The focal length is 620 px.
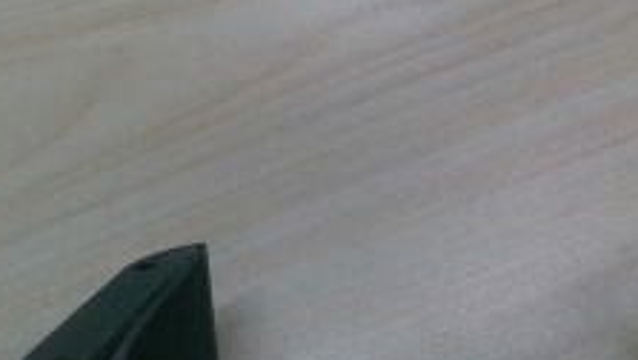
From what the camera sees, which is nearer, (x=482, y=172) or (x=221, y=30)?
(x=482, y=172)

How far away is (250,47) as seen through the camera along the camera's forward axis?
0.15 meters

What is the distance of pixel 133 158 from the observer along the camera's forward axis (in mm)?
133

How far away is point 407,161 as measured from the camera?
13.0 centimetres

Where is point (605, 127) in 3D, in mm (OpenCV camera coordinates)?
(61, -11, 129)

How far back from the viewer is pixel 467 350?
0.11m

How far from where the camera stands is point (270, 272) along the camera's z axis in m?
0.12

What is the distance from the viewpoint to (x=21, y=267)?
0.12 metres

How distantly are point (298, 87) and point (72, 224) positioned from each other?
0.178ft

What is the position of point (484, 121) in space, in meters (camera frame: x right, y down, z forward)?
(0.036, -0.013, 0.133)

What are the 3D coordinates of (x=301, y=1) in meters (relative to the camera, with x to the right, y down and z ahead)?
(-0.003, -0.042, 0.154)

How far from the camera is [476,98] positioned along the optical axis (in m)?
0.14

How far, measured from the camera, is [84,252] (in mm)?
123

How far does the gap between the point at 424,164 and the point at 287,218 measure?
31mm

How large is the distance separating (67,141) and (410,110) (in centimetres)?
7.2

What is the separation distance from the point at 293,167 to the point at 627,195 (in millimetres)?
70

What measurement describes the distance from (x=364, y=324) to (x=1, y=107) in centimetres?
9.1

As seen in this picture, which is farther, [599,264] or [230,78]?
[230,78]

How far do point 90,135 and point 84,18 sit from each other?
3.3 cm

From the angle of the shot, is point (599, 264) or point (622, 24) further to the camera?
point (622, 24)

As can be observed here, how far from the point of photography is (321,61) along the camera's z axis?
144mm
